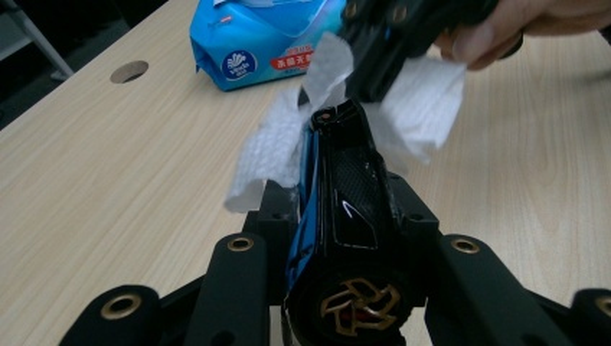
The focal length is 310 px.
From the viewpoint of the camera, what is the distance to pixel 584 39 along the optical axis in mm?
308

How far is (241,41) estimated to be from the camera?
0.298 meters

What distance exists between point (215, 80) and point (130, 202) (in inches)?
5.81

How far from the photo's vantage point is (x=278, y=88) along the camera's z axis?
32.9cm

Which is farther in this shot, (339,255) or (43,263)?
(43,263)

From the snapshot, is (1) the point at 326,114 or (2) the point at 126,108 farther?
(2) the point at 126,108

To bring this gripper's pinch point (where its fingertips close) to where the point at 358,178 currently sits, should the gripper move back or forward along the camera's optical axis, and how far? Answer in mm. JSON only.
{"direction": "back", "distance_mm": 30}

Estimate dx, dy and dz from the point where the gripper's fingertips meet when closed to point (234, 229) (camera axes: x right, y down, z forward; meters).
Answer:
(-0.062, 0.036, 0.117)

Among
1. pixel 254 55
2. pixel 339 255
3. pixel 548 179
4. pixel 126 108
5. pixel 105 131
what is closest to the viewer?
pixel 339 255

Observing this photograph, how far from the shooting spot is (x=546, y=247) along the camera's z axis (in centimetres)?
18.9

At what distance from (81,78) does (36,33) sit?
66.89 inches

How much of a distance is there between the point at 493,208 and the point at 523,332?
0.188 metres

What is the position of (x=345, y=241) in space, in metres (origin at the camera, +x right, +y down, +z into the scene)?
(0.009, 0.016, 0.071)

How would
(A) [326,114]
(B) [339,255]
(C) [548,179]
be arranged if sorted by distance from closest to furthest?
(B) [339,255] → (A) [326,114] → (C) [548,179]

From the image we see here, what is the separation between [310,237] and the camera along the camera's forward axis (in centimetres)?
7.4

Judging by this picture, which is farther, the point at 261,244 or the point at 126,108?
the point at 126,108

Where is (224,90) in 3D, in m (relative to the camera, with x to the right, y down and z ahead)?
(-0.086, -0.088, 0.335)

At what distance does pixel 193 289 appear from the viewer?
2.75 inches

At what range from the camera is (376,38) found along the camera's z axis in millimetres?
102

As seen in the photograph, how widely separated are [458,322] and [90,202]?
298 millimetres

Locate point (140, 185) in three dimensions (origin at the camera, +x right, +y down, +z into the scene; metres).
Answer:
(-0.143, 0.011, 0.271)

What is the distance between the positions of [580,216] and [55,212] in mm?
396

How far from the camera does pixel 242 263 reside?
0.213 feet

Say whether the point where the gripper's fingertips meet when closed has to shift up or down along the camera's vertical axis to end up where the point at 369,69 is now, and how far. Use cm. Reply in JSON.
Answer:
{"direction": "up", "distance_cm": 3.8}

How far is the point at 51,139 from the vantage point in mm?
333

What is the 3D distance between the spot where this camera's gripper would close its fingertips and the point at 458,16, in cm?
8.2

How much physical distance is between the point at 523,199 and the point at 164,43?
1.492 ft
